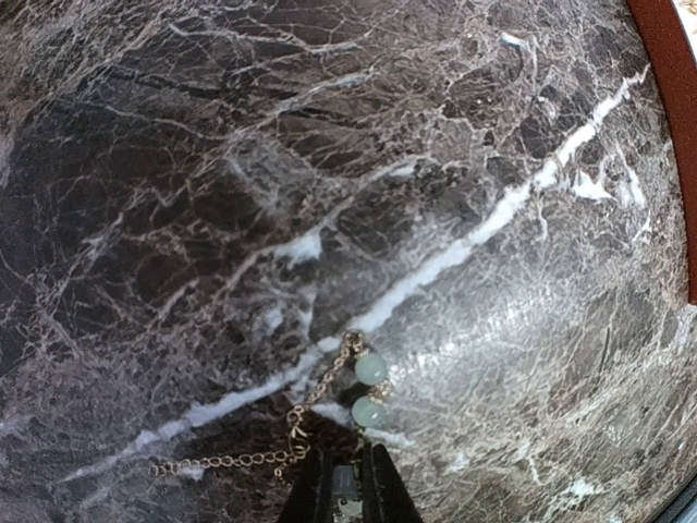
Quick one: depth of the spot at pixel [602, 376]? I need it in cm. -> 11.2 cm, roughly.
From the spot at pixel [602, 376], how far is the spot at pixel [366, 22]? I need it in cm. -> roughly 14.4 cm
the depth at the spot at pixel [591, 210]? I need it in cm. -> Its depth is about 10.6 cm.
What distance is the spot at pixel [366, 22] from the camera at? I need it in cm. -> It's 9.0 cm away.
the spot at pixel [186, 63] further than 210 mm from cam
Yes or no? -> No
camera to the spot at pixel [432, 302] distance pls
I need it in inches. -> About 3.9 in.
